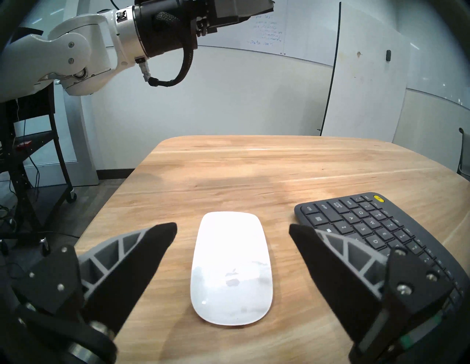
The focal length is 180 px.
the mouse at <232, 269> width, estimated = 0.059 m.
